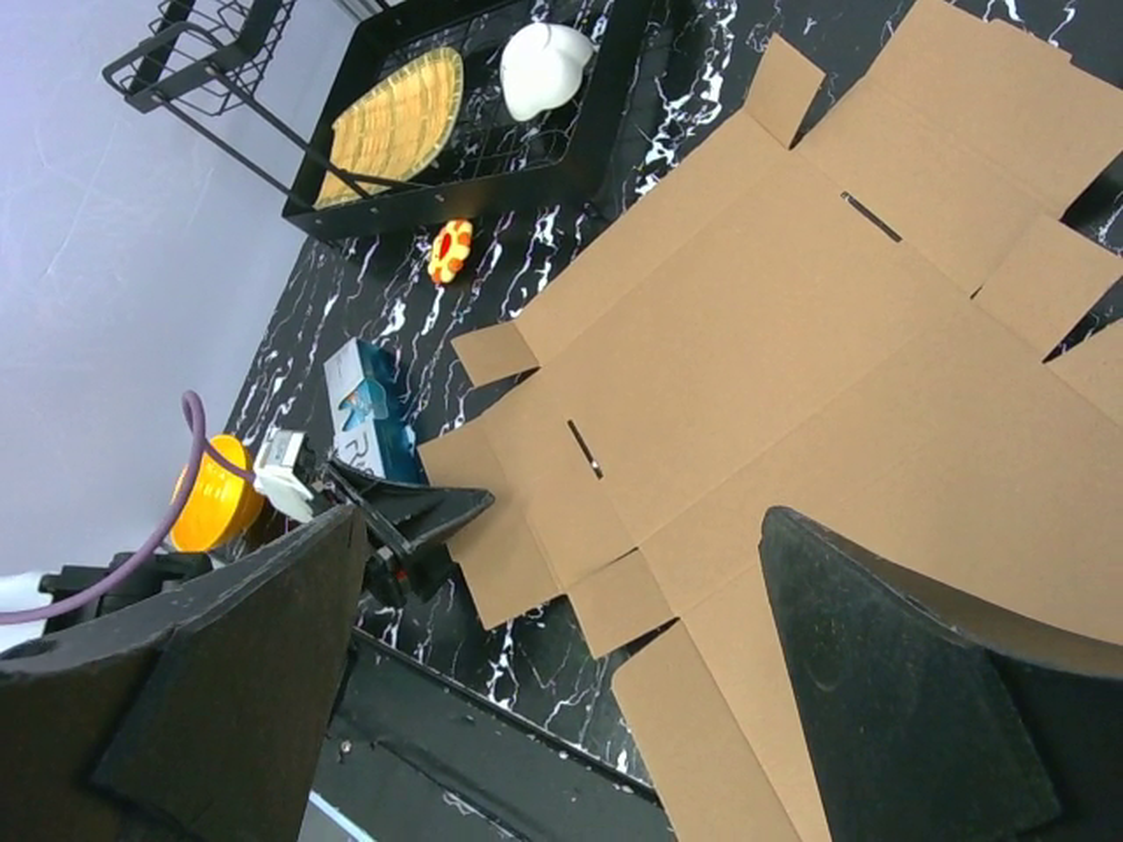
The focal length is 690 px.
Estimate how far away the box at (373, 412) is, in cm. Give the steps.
Physical size ≈ 6.3 cm
Endpoints: (333, 423), (400, 406)
Size in the image = √((400 − 333)² + (423 − 406)²) = 69 px
Distance = focal length × physical size ÷ size in the image = 690 × 6.3 ÷ 69 = 63.0 cm
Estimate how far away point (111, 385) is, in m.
0.750
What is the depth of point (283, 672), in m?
0.105
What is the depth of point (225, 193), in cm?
80.3
